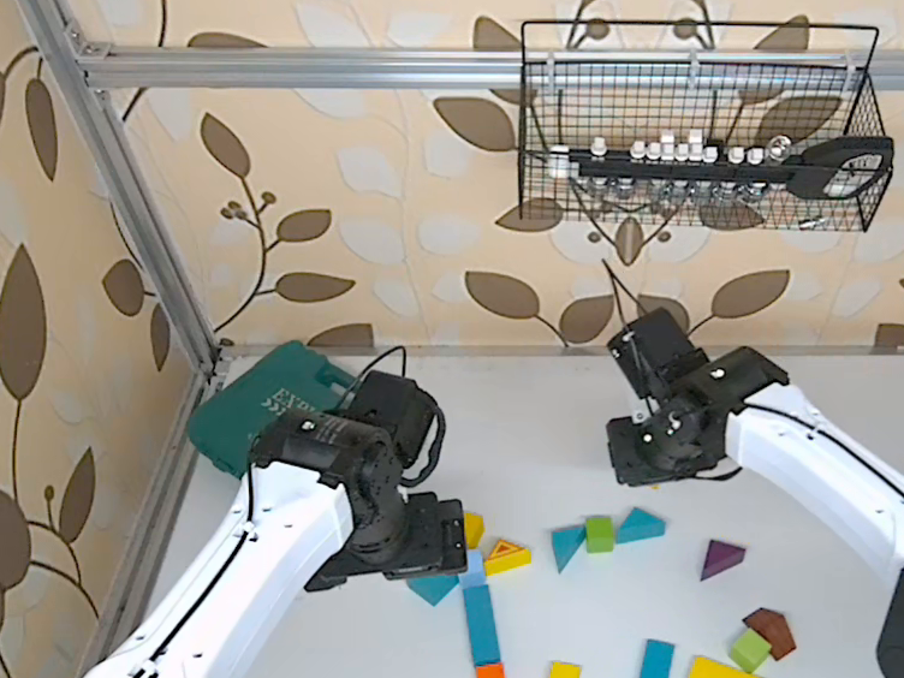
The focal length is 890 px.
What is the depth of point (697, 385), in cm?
68.9
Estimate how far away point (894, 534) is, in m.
0.576
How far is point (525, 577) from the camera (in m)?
1.005
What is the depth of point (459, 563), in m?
0.755
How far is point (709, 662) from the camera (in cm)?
93.9
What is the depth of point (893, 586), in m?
0.567
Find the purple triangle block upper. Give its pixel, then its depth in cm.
(719, 557), 100.0 cm
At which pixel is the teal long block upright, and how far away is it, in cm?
(652, 676), 92.8 cm
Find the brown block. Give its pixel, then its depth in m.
(768, 622), 0.950 m
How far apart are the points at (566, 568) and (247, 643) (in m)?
0.563
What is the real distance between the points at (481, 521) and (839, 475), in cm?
51.7
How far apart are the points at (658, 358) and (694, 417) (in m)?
0.082
